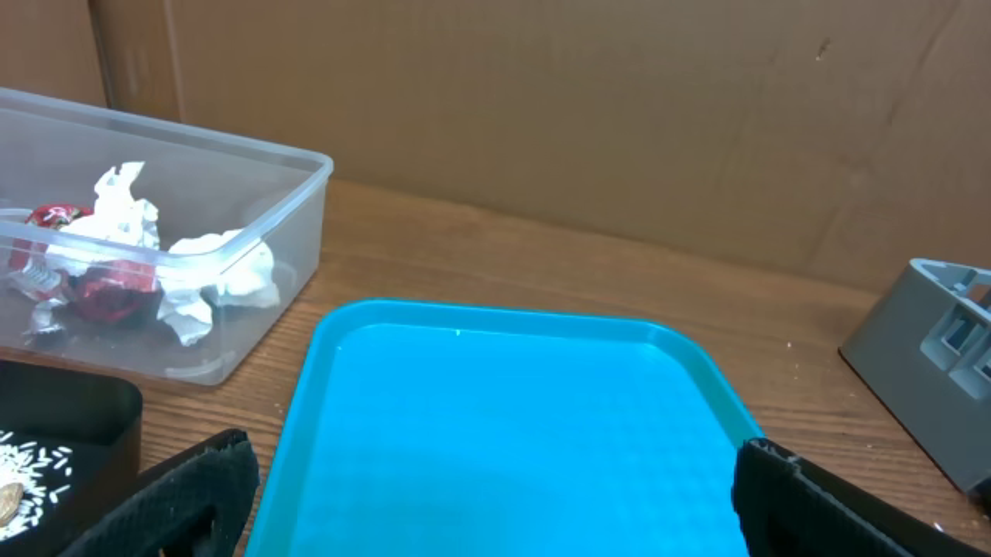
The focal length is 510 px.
* **end effector to the black tray @ (67,409) axial (meters):** 0.123
* **the black tray @ (67,409) left-right relation to gripper:** left
